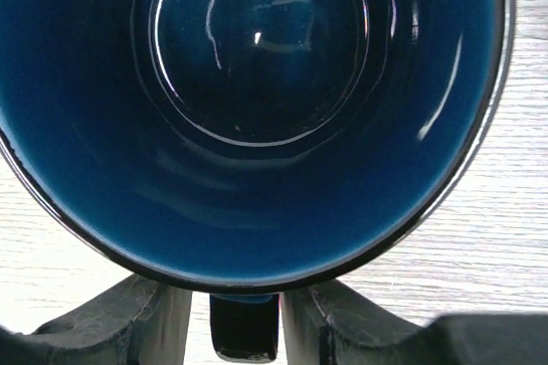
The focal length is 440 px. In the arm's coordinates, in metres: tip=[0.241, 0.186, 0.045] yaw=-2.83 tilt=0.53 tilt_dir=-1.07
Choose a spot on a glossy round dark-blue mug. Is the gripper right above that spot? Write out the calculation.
Glossy round dark-blue mug: pixel (237, 97)
Where the gripper would land: (234, 250)
Offset right in the picture ≈ -0.001 m
Offset up in the picture ≈ 0.050 m
Picture right, in the arm's axes = (cos(yaw), sin(yaw)) = (cos(-2.83), sin(-2.83)) = (-0.952, -0.307)
Picture up, in the arm's axes = (-sin(yaw), cos(yaw)) = (0.307, -0.952)
Move = offset right · picture right + offset up · picture up = -0.001 · (-0.952, -0.307) + 0.050 · (0.307, -0.952) = (0.016, -0.047) m
Target = tip + move = (0.241, 0.186) + (0.016, -0.047) = (0.257, 0.139) m
Distance to move = √(0.016² + (-0.047)²) = 0.050 m
Lined up (within 0.02 m)? 0.050 ≥ 0.02, so no
